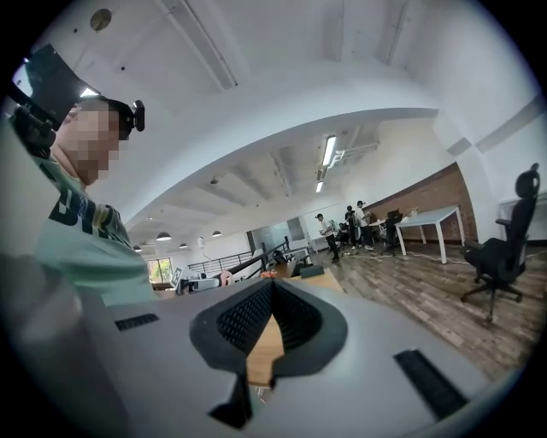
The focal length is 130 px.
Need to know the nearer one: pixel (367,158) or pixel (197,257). Pixel (367,158)
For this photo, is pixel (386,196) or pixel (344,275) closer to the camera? Pixel (344,275)
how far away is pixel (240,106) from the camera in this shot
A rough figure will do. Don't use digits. One hundred twenty-eight centimetres
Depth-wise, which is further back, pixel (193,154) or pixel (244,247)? Pixel (244,247)
